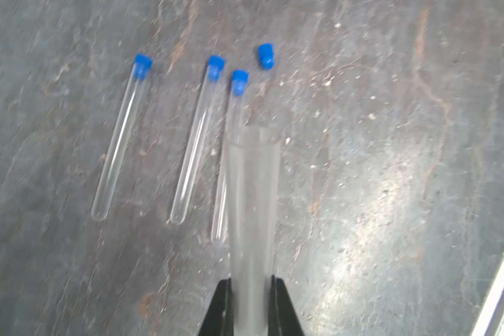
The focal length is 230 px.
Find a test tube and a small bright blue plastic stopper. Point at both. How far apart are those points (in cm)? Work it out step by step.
Test tube: pixel (137, 85), depth ≈ 24.7 cm
Small bright blue plastic stopper: pixel (240, 75), depth ≈ 23.3 cm
Gap in the image plane ≈ 11.1 cm
Depth gap = 24.7 - 23.3 = 1.4 cm
Total distance = √(gap in the image plane² + depth gap²) = √(11.1² + 1.4²) = 11.2 cm
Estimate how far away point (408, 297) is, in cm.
20.8
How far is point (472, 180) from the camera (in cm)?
22.2
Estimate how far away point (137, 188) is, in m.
0.23
